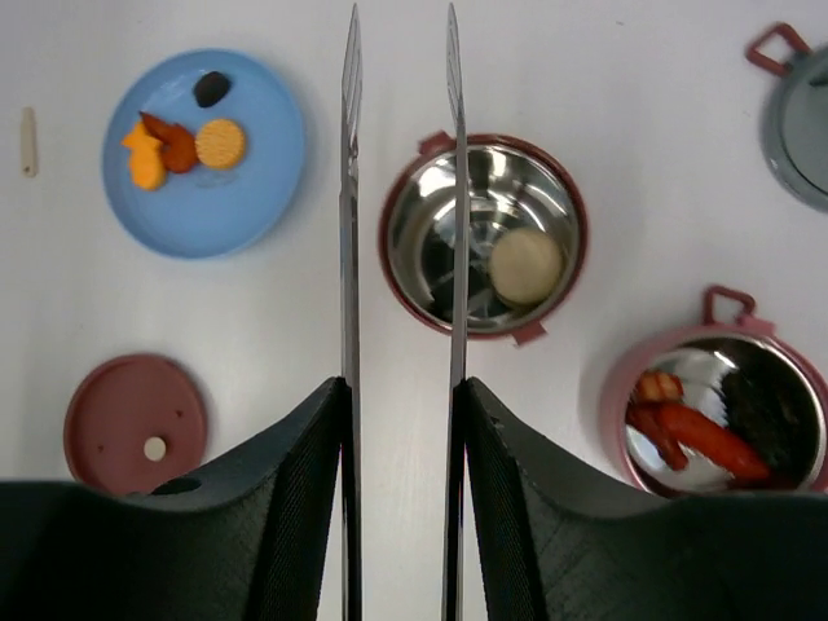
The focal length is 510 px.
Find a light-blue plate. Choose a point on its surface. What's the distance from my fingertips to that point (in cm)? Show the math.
Where the fingertips would meet: at (401, 383), depth ≈ 14.9 cm
Light-blue plate: at (259, 181), depth ≈ 47.0 cm
Forward = object depth - fingertip depth = 47.0 - 14.9 = 32.1 cm
Right of the fingertips ≈ -14.0 cm
Down from the fingertips ≈ -14.4 cm
Distance = √(forward² + right² + down²) = √(32.1² + (-14.0)² + (-14.4)²) = 37.9 cm
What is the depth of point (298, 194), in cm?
46.8
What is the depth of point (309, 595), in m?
0.09
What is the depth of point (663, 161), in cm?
42.6
